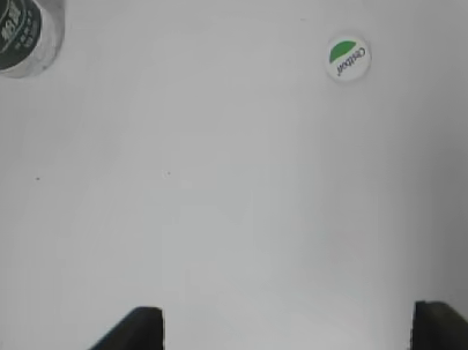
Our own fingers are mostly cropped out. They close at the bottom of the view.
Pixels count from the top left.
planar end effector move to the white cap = right: 5 centimeters / up: 2 centimeters
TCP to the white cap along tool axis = 30 centimeters
